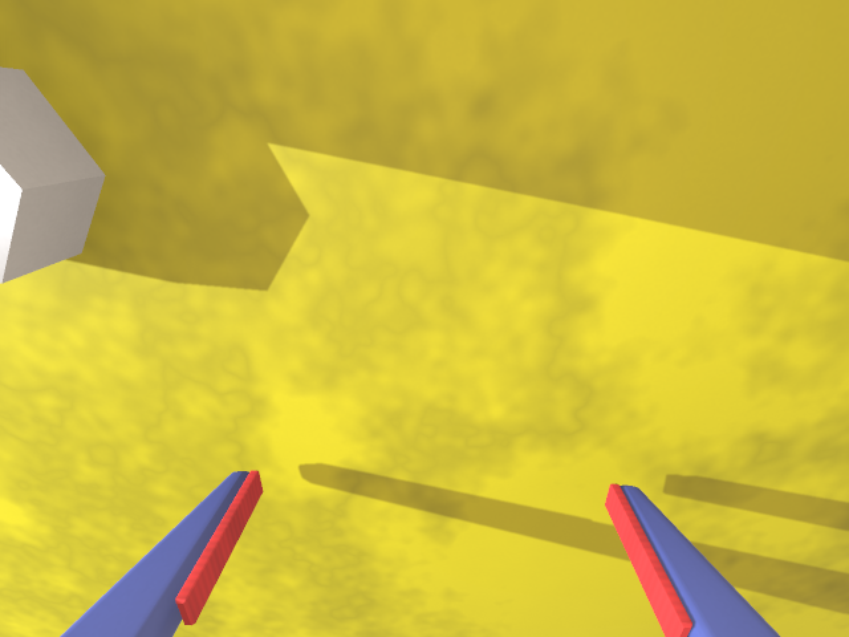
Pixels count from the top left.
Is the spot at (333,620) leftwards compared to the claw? Yes
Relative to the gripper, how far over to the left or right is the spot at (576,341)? For the spot at (576,341): 3.2 centimeters right.
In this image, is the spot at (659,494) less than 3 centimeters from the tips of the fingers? No
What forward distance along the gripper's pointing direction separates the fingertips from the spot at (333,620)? Around 1.1 centimeters to go.
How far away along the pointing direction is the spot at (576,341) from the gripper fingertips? Around 0.5 centimeters to go.
